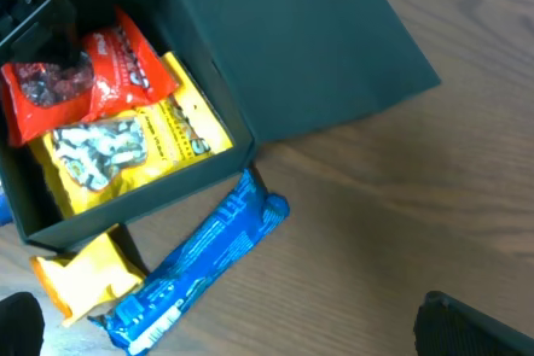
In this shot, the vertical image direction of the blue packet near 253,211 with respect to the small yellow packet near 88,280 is up.
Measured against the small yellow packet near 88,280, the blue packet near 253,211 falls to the right in the image.
